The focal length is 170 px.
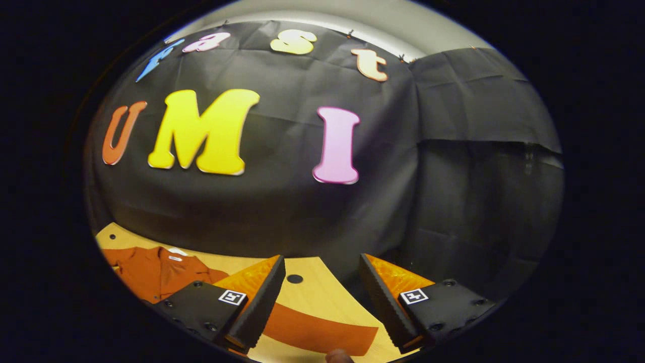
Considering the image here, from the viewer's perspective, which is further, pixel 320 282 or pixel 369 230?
pixel 369 230

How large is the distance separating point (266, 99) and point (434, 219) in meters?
0.912

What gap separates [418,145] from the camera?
76.4 cm

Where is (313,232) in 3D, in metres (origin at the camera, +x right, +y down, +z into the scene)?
(-0.040, 0.205, 0.597)

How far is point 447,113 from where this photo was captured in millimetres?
594

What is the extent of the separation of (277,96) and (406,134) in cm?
66.3

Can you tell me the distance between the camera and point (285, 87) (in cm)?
47.6

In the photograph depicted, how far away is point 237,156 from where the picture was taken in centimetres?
42.9

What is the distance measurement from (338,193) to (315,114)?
0.343m

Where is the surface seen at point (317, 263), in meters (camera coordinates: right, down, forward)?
(-0.025, 0.349, 0.569)

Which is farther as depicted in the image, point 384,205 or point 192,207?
point 384,205

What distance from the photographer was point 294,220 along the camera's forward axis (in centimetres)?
55.1

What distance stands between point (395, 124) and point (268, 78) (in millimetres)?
632

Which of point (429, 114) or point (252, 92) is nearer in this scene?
point (252, 92)

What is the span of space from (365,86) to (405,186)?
0.597 m

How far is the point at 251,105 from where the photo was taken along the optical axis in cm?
42.4

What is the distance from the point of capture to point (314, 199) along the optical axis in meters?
0.563

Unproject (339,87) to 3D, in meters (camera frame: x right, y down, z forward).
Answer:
(0.068, -0.476, 0.575)

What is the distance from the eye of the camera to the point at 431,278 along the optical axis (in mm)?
543

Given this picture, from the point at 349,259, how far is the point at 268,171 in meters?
0.561

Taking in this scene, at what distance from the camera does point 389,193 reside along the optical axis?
0.708m
